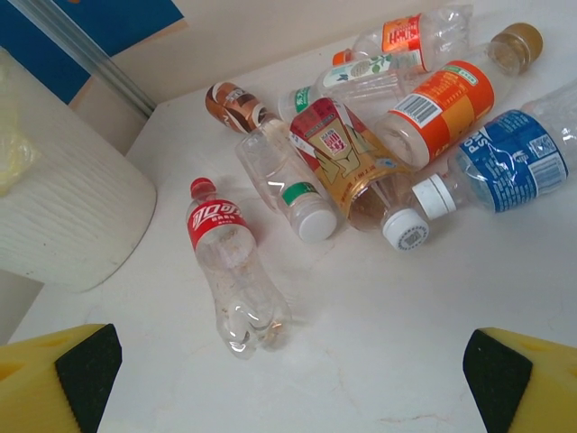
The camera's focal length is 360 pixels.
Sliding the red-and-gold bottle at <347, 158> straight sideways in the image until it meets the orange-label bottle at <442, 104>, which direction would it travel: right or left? Right.
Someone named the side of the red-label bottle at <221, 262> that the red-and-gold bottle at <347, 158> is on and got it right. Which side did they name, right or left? Right.
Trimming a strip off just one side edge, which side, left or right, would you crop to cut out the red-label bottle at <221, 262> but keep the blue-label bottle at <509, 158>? Left.
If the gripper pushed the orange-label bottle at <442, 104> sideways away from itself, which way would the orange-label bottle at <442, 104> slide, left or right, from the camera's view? Right.
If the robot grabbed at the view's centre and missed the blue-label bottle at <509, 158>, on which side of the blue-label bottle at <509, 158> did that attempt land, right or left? Left.
